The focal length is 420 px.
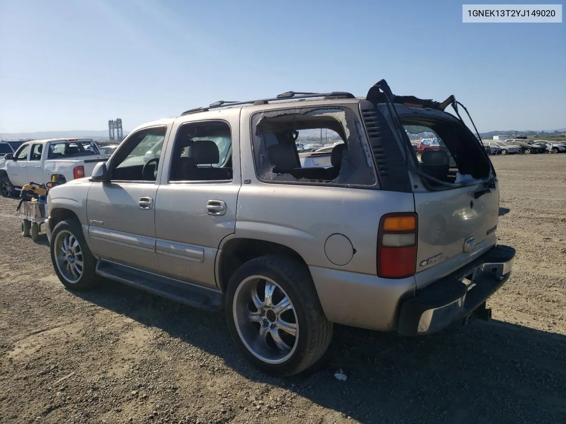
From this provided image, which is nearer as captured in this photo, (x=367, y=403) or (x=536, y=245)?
(x=367, y=403)

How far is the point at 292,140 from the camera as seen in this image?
3789 millimetres

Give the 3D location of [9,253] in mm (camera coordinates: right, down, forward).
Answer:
(-4414, 668, 6738)

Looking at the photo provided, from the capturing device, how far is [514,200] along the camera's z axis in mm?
10961

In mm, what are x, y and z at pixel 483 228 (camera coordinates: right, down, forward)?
(1581, 131, 3287)

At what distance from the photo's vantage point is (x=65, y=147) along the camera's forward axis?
11.5 meters

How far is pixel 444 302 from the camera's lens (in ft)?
8.20

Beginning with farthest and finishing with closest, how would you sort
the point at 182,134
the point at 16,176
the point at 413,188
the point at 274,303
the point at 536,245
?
the point at 16,176 → the point at 536,245 → the point at 182,134 → the point at 274,303 → the point at 413,188

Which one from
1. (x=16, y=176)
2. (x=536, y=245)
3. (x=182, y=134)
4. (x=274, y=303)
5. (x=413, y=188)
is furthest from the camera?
(x=16, y=176)

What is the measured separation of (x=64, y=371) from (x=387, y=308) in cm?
249

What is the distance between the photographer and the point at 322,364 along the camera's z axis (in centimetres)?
321

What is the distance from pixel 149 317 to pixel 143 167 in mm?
1599

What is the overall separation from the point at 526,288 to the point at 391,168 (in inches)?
125

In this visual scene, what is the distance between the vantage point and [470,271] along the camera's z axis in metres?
3.10

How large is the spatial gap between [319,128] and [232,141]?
78 cm

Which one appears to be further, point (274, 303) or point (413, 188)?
point (274, 303)

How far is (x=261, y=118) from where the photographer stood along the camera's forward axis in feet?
10.7

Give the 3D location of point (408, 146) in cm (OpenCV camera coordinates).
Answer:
(79, -41, 263)

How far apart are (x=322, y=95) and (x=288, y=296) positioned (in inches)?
58.9

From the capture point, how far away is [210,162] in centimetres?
419

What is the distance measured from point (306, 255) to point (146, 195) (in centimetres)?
186

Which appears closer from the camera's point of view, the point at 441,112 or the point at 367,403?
the point at 367,403

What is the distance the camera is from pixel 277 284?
290cm
